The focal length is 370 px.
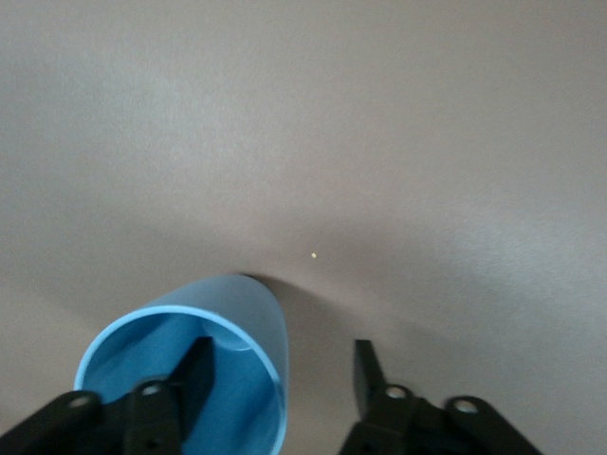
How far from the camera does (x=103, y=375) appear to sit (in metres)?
0.144

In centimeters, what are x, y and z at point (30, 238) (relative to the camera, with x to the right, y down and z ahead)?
(-17.7, 0.4, 23.4)

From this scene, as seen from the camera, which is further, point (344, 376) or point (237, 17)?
point (344, 376)

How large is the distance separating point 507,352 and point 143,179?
0.844 feet

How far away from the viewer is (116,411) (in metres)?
0.110

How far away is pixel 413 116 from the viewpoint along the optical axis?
0.222 metres

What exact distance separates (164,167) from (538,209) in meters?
0.233

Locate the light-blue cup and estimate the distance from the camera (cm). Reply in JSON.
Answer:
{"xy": [248, 311], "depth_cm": 15.0}

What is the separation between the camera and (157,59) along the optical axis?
221mm

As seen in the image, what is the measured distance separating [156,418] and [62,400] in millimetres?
35

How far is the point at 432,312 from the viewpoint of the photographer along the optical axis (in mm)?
234

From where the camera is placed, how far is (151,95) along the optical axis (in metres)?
0.223

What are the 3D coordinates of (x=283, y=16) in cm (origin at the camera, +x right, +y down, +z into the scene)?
(-1.4, -12.8, 21.7)

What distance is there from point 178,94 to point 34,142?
9.6cm

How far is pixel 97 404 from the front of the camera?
0.106 m

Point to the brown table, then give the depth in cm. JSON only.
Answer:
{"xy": [313, 143], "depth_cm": 22.4}

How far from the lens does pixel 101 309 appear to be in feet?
0.782
